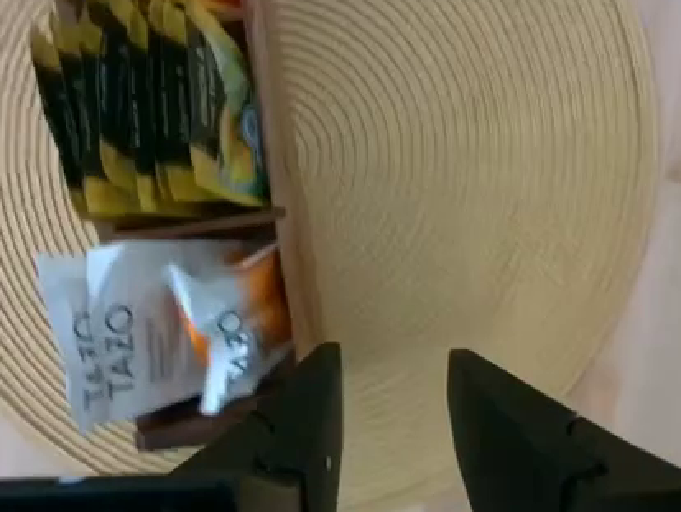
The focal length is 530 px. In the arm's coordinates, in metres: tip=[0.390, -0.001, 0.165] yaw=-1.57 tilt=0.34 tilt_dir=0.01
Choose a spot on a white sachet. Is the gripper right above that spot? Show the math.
White sachet: at (127, 338)
Spot straight below the gripper: (376, 315)
Offset right in the picture ≈ -0.094 m
Offset up in the picture ≈ -0.003 m
Picture right, in the arm's axes = (cos(yaw), sin(yaw)) = (cos(-1.57), sin(-1.57)) = (0.001, -1.000)
Picture up, in the arm's axes = (-sin(yaw), cos(yaw)) = (1.000, 0.001)
Move = offset right × picture right + offset up × picture up = -0.094 × (0.001, -1.000) + (-0.003) × (1.000, 0.001) = (-0.003, 0.094) m
New position = tip + move = (0.390, -0.001) + (-0.003, 0.094) = (0.387, 0.093) m
Distance to move = √((-0.003)² + 0.094²) = 0.094 m
Lined up (within 0.02 m)? 0.094 ≥ 0.02, so no
